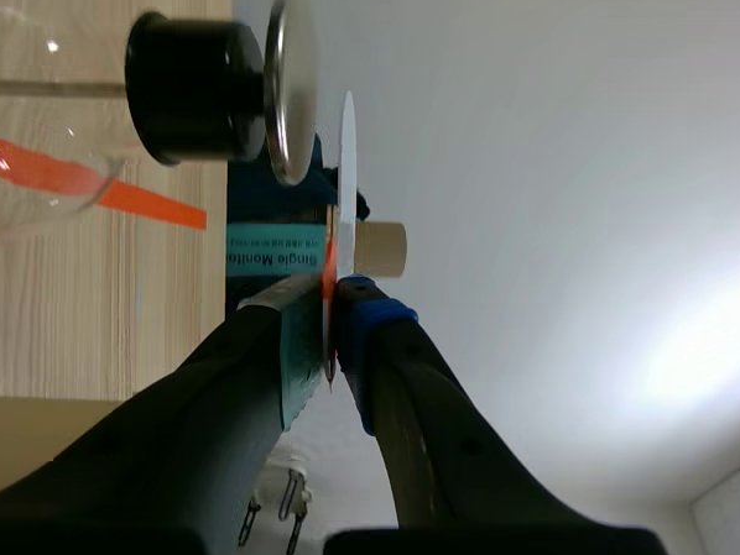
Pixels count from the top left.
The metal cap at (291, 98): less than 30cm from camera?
Yes
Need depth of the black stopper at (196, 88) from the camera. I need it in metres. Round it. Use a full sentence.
The depth of the black stopper at (196, 88) is 0.12m.
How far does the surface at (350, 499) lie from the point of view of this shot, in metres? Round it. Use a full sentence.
In this image, the depth of the surface at (350, 499) is roughly 2.46m.
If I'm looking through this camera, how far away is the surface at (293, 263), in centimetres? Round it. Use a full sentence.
The z-distance from the camera to the surface at (293, 263) is 62cm.
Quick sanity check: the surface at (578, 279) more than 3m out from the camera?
No
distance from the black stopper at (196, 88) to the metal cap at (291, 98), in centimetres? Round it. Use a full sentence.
As the crow flies, the black stopper at (196, 88) to the metal cap at (291, 98) is 2cm.
